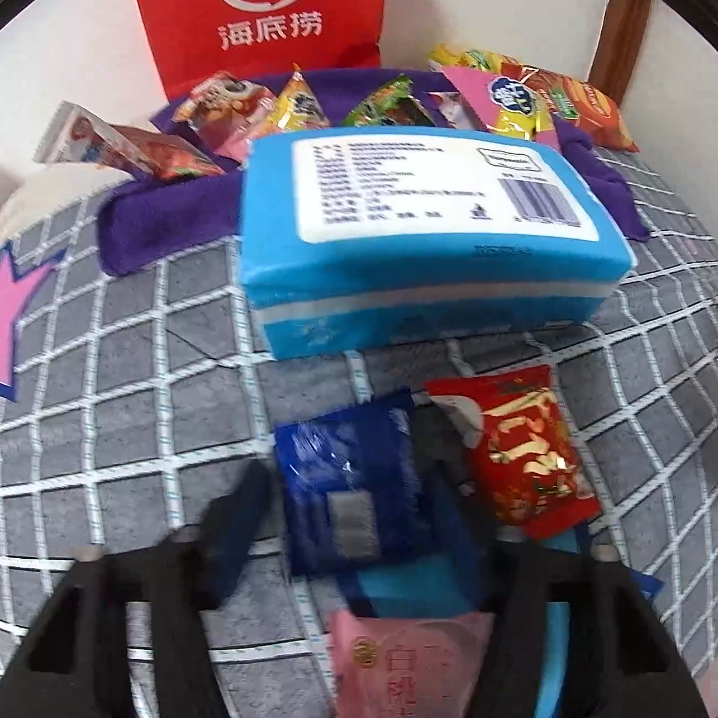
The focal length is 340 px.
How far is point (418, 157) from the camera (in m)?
0.108
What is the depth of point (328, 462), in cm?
10.8
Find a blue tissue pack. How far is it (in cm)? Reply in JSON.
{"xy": [376, 237], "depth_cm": 9.3}
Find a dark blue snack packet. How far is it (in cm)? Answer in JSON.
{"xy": [351, 486], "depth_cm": 10.5}
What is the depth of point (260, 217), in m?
0.097
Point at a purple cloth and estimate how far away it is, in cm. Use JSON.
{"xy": [150, 219], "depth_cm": 14.4}
